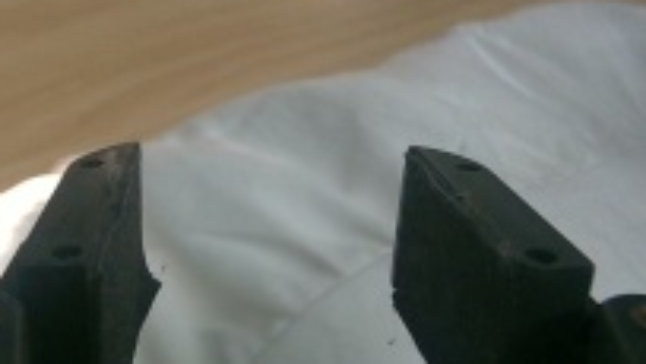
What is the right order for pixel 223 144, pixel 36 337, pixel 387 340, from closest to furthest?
pixel 36 337, pixel 387 340, pixel 223 144

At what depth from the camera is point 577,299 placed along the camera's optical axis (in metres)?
0.076

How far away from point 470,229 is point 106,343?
44 millimetres

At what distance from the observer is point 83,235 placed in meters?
0.075

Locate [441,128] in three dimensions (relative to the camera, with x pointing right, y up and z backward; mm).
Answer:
(50, 24, -313)

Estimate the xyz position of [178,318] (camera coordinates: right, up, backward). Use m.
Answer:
(-0.051, -0.048, -0.238)

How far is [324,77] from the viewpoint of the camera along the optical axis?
340mm

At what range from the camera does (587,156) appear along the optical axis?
1.032 ft

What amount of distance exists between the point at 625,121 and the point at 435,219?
0.267 m

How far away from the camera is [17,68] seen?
12.39 inches

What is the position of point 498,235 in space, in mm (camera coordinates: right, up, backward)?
(19, -6, -81)

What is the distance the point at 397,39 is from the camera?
1.221 feet

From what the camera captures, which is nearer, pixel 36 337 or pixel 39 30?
pixel 36 337

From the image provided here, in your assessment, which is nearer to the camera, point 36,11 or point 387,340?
point 387,340

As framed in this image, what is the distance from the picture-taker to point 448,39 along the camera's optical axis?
35.6 centimetres

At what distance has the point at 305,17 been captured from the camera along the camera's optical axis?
1.231 feet

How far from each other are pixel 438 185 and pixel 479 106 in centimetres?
24.1

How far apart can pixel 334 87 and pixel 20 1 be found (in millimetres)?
176

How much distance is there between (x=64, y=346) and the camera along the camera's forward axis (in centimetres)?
7.1

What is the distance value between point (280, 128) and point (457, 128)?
7.7 cm

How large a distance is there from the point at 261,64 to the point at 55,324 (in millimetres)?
282

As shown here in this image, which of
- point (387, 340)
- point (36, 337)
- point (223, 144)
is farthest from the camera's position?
point (223, 144)
